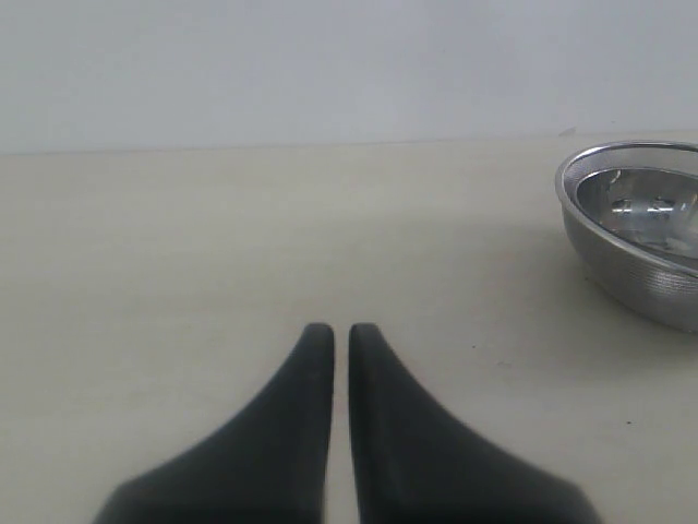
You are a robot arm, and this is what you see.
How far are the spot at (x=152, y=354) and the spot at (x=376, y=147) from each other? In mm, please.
~397 millimetres
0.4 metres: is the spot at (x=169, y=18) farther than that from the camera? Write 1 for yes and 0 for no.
1
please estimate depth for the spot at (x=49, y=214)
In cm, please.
53.3 centimetres from the camera.
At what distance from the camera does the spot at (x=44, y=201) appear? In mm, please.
Its depth is about 554 millimetres.
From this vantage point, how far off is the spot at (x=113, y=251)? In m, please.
0.480 metres or so.
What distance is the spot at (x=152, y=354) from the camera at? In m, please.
Looks like 0.377 metres.
